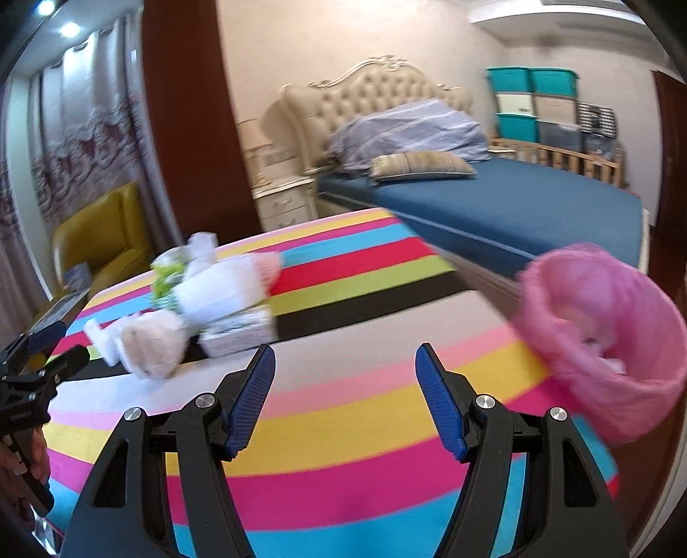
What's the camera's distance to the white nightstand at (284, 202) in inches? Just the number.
63.7

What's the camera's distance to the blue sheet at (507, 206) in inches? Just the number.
32.0

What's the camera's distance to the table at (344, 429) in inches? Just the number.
6.5

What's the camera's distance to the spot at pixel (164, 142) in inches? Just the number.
22.4

